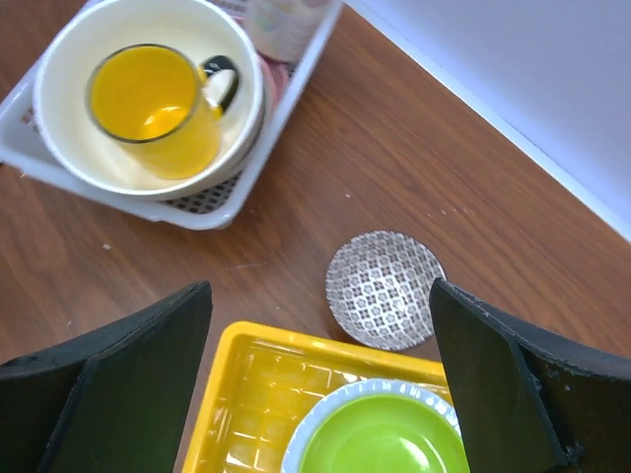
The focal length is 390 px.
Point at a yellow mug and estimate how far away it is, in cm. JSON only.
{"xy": [148, 101], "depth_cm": 35.7}
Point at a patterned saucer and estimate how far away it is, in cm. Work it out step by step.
Position in the image: (382, 273)
Edge pixels: (371, 346), (393, 231)
Size in the image = √((393 − 371)² + (346 − 231)²) = 117 px
True size ≈ 11.3 cm
Distance from the camera = focal length × true size / size in the image = 390 × 11.3 / 117 = 37.7 cm
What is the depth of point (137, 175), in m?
0.360
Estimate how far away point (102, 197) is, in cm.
34.0
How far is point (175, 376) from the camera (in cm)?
11.2
